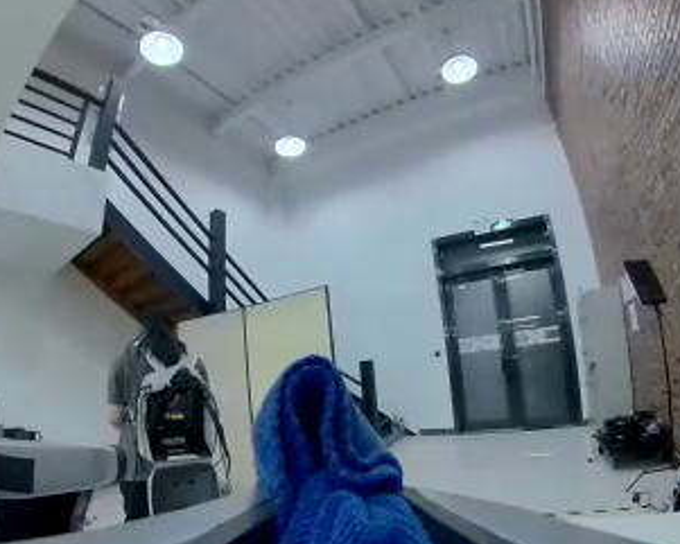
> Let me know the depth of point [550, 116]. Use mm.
Roughly 5175 millimetres.
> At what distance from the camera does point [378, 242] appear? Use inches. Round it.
Roughly 244 inches.
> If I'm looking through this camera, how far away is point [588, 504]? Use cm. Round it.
Roughly 178 centimetres.
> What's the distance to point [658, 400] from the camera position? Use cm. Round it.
Roughly 238 centimetres.
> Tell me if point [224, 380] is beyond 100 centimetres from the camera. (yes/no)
Yes.
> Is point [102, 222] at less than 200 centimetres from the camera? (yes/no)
No.
